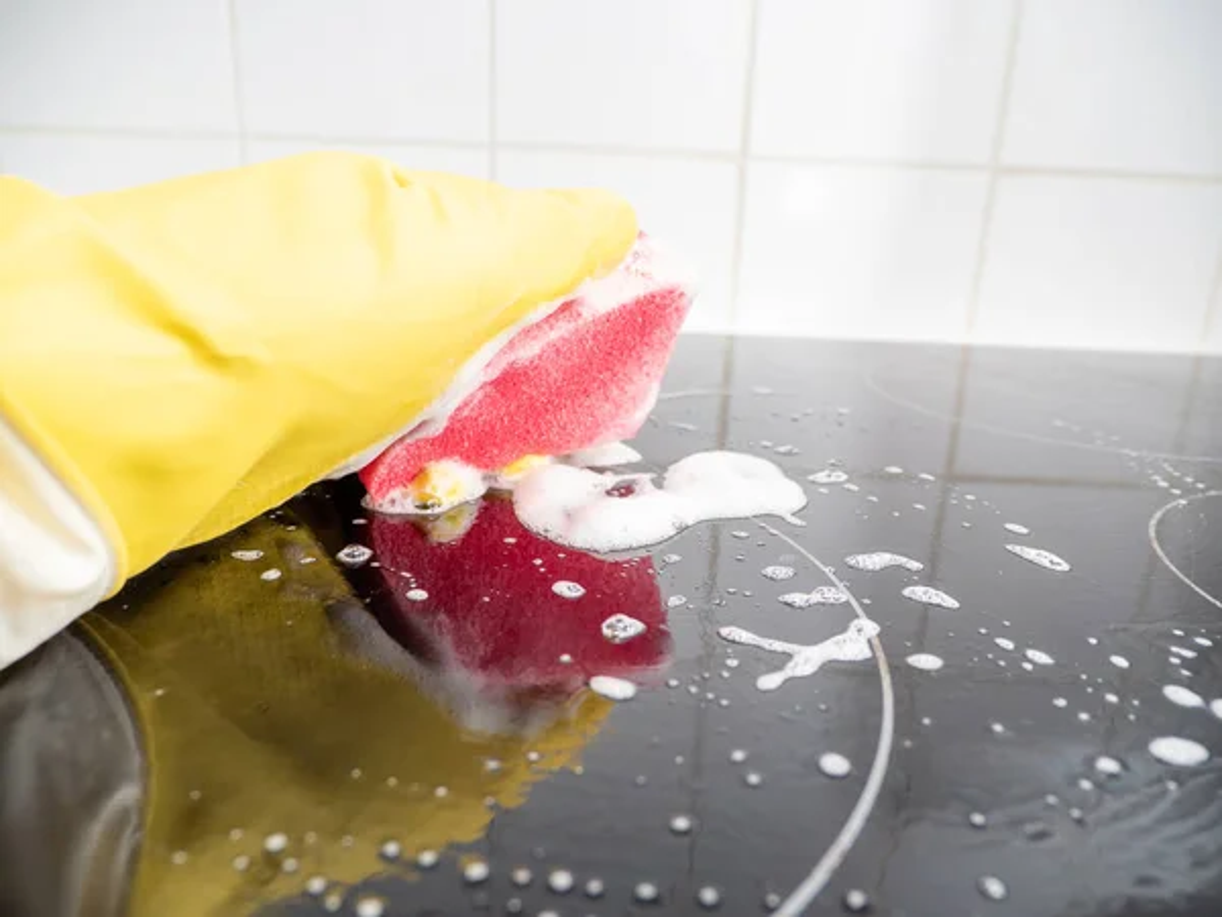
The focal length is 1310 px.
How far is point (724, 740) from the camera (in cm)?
34.7
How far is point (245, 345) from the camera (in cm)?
38.5
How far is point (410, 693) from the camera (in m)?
0.364
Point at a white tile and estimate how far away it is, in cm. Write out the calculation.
Pixel: (858, 251)
Endpoints: (744, 255), (976, 245)
Size in pixels = sqrt((976 - 744)^2 + (255 - 245)^2) = 232 px
True size ≈ 14.5 cm
Distance = focal length * true size / size in pixels = 1310 * 14.5 / 232 = 81.9 cm
